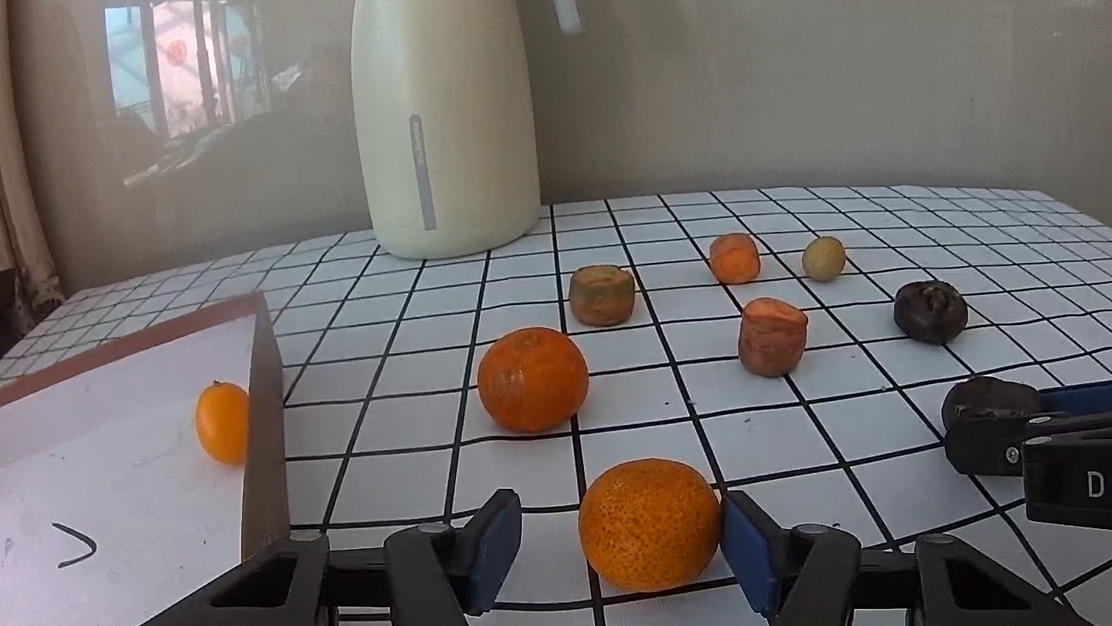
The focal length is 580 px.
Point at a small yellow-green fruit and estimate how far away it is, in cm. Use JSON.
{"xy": [824, 255], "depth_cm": 32.1}
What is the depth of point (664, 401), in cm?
24.0
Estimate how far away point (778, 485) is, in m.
0.194
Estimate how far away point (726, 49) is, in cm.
46.8
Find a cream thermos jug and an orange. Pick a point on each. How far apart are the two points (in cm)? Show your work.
Cream thermos jug: pixel (441, 81), depth ≈ 33.3 cm
Orange: pixel (648, 518), depth ≈ 13.8 cm
Difference across the image ≈ 25.2 cm
Depth difference = 33.3 − 13.8 = 19.5 cm
Distance = √(difference across the image² + depth difference²) = √(25.2² + 19.5²) = 31.9 cm
